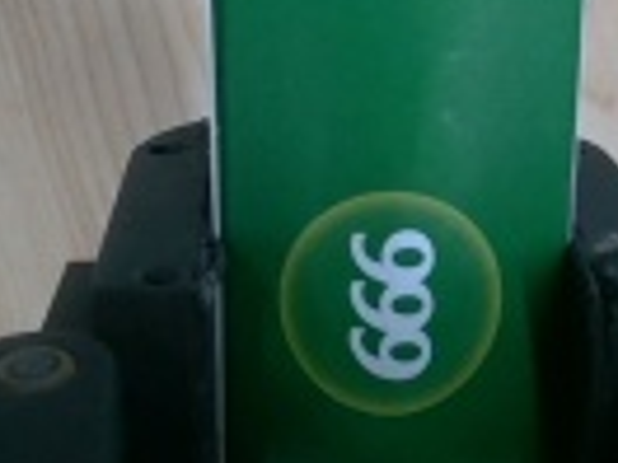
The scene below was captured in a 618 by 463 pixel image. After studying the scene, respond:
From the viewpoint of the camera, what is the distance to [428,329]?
0.084 metres

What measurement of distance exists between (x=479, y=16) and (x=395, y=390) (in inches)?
1.23

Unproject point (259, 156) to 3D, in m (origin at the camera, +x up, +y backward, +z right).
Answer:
(0.006, -0.081, -0.004)

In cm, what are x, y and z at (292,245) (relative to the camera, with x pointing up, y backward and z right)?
(-0.1, -8.2, -0.1)

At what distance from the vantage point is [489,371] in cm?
8.5

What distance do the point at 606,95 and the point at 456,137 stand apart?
27.2 cm

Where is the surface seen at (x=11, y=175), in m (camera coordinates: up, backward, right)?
(0.017, -0.301, -0.089)

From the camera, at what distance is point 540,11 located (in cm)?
7.8

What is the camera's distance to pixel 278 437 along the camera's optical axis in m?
0.087

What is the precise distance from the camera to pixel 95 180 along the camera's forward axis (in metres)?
0.307

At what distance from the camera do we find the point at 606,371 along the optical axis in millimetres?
80

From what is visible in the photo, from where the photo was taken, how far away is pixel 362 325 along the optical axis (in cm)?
8.4

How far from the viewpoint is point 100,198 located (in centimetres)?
30.8

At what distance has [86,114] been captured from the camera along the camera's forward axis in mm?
302
